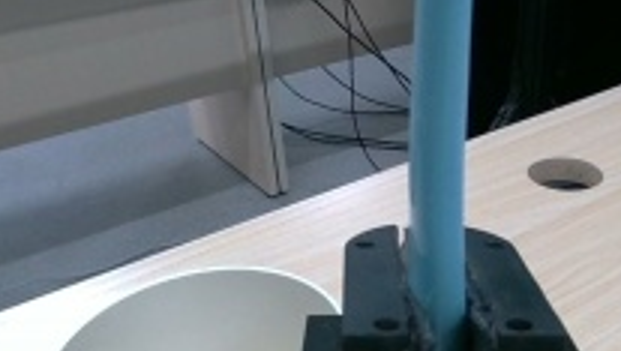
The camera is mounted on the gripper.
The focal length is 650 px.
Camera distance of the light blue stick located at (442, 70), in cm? 7.4 cm
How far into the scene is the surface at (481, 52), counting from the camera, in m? 1.474 m
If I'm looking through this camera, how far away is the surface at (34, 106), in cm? 147.5 cm
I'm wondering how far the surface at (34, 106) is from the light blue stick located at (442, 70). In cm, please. 153.1 cm
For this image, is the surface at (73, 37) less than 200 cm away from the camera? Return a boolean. true
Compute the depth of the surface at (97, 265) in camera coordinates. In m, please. 1.633 m
